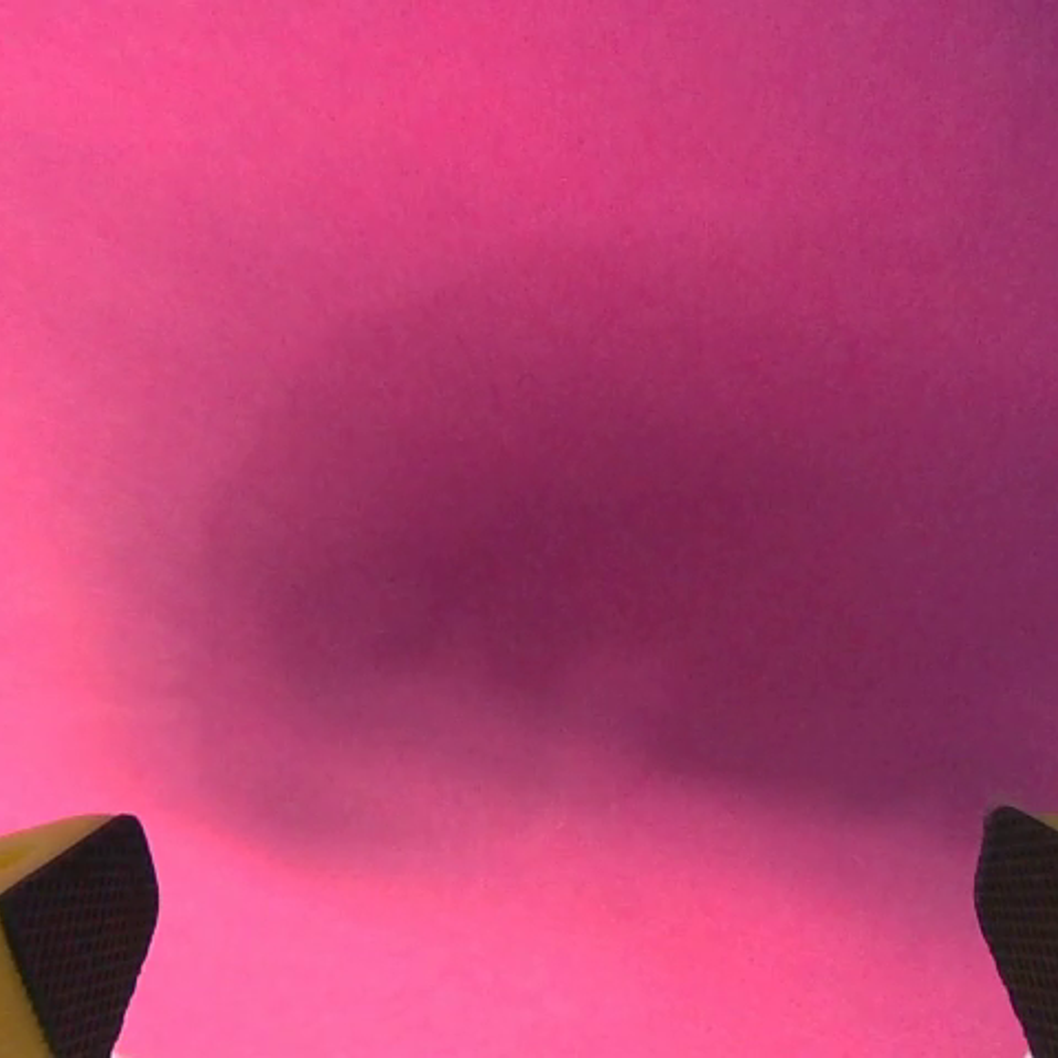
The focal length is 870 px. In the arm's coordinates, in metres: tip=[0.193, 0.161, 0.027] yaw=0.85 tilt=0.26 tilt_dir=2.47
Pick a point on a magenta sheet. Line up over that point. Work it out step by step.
Magenta sheet: pixel (554, 474)
Where the gripper would land: (568, 765)
Gap right in the image: about -0.002 m
Gap up in the image: about 0.038 m
Image right, in the arm's axes = (cos(yaw), sin(yaw)) = (cos(0.85), sin(0.85)) = (0.660, 0.751)
Image up, in the arm's axes = (-sin(yaw), cos(yaw)) = (-0.751, 0.660)
Move = gap right * image right + gap up * image up = -0.002 * (0.660, 0.751) + 0.038 * (-0.751, 0.660) = (-0.030, 0.024) m
Goal = tip + move = (0.193, 0.161) + (-0.030, 0.024) = (0.163, 0.185) m
Distance to move = sqrt((-0.030)^2 + 0.024^2) = 0.038 m
Lined up before the move (within 0.02 m)? 0.038 >= 0.02, so no
